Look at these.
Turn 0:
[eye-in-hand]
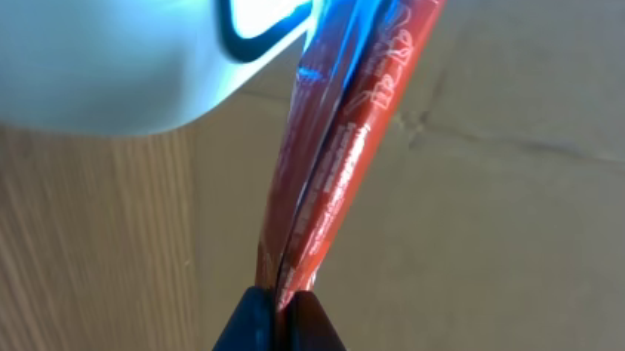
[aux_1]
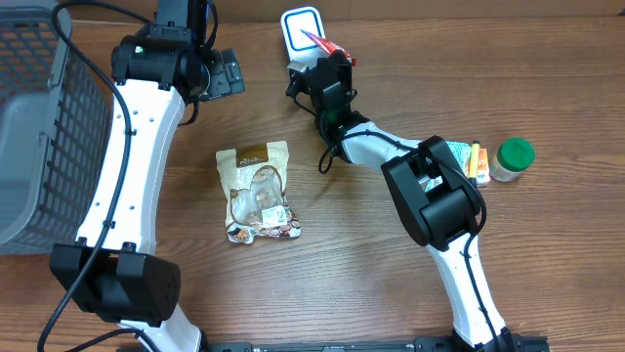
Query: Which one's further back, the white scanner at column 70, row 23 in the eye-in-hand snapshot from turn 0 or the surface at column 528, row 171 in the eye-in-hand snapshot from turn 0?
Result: the surface at column 528, row 171 in the eye-in-hand snapshot from turn 0
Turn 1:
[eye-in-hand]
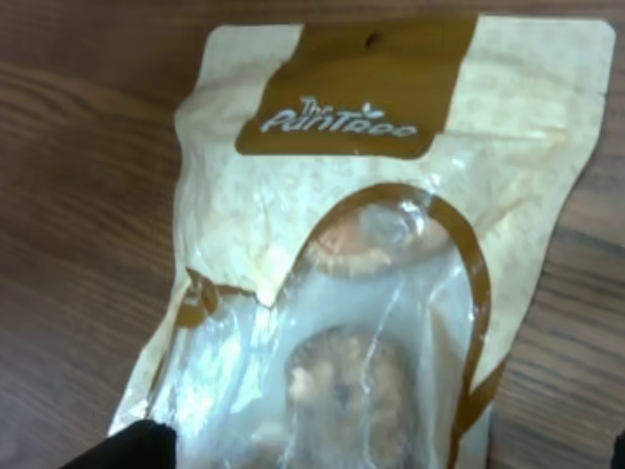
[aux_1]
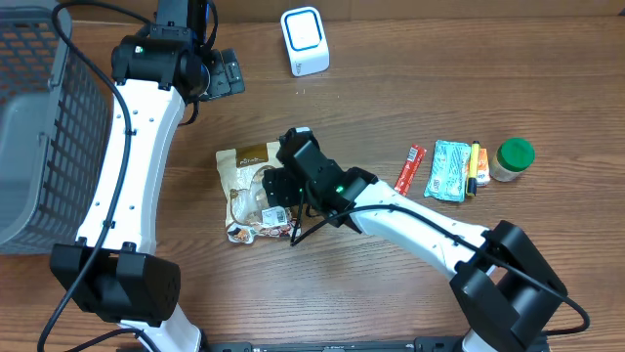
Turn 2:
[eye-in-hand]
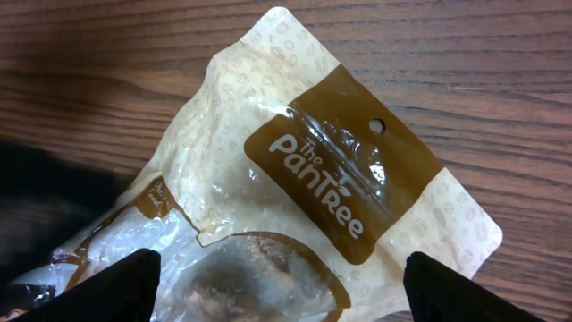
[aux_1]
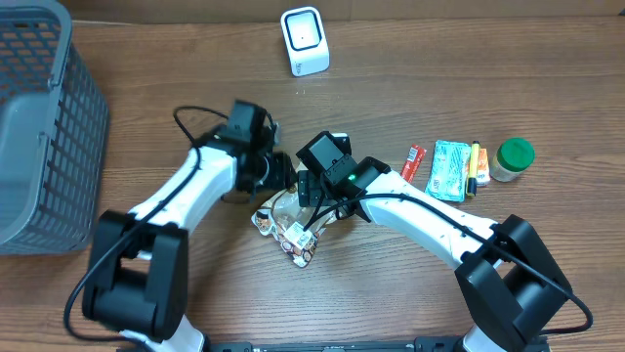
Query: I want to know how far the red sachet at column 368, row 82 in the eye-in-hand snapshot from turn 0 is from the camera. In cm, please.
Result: 8.6 centimeters
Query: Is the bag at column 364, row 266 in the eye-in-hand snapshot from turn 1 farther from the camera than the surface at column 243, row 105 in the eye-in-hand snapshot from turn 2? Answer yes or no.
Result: yes
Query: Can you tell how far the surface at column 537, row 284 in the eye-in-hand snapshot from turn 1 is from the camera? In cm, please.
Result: 16.8 centimeters
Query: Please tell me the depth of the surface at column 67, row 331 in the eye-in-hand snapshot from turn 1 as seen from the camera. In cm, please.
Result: 26.2 centimeters
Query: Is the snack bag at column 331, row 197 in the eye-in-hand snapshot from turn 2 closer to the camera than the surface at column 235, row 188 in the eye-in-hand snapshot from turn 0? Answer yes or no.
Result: yes
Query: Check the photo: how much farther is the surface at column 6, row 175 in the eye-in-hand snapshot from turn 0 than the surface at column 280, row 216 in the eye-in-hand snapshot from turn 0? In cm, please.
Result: 4.4 centimeters
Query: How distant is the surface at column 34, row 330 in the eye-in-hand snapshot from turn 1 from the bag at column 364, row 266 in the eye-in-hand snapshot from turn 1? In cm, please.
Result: 17.3 centimeters
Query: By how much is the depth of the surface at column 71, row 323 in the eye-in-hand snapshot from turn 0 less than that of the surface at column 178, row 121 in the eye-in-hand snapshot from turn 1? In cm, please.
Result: 4.7 centimeters
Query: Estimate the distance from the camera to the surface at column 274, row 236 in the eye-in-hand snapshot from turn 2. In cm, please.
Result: 14.4 centimeters
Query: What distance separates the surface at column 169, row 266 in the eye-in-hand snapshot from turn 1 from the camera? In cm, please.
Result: 24.0 centimeters
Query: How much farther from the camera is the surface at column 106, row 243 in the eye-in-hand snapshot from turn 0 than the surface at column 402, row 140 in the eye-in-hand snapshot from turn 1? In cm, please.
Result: 2.6 centimeters
